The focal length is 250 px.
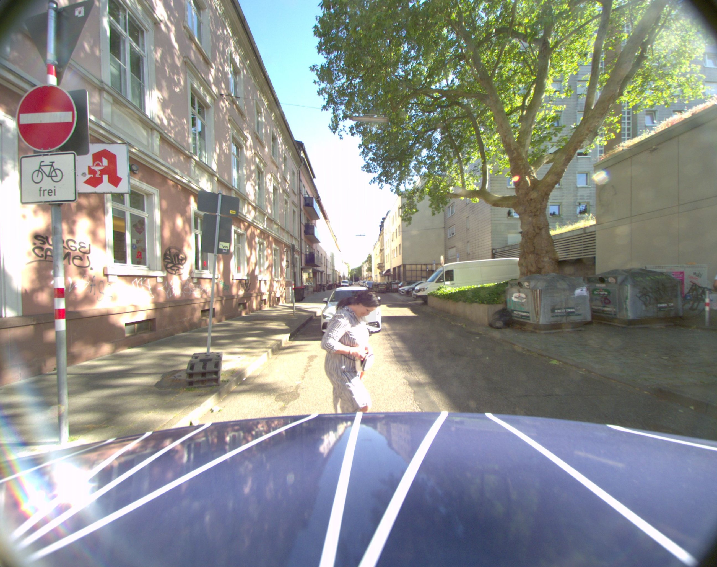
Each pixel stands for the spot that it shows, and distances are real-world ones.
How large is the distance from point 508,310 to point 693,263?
26.4 ft

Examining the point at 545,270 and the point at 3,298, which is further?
the point at 545,270

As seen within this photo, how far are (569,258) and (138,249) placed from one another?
1988 centimetres

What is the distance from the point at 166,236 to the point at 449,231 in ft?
107

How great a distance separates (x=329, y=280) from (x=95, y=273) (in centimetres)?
3998

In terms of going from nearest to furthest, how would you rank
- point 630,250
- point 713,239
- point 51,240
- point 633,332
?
point 51,240 → point 633,332 → point 713,239 → point 630,250

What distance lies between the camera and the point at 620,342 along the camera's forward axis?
20.3ft

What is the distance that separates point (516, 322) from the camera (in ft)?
25.4

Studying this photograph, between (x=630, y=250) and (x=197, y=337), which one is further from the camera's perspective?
(x=630, y=250)

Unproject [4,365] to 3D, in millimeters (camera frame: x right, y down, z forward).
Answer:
(-4778, 1062, 3383)

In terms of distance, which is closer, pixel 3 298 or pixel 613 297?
pixel 3 298

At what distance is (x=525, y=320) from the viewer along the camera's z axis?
730 centimetres

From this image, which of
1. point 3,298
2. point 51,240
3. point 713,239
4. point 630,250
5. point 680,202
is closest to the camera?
point 3,298

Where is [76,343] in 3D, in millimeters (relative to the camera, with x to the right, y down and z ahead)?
(-4799, 974, 4264)

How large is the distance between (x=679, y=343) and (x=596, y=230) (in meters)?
9.74

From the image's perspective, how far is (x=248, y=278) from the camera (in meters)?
11.3

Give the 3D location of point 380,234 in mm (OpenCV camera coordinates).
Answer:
(4916, -12561, 60893)

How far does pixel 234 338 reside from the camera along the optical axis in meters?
6.95

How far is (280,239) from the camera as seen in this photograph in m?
16.0

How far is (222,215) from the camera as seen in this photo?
13.4 ft

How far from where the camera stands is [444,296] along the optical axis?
12166 mm

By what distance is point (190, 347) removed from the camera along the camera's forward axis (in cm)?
600

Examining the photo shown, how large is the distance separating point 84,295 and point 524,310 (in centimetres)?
1006
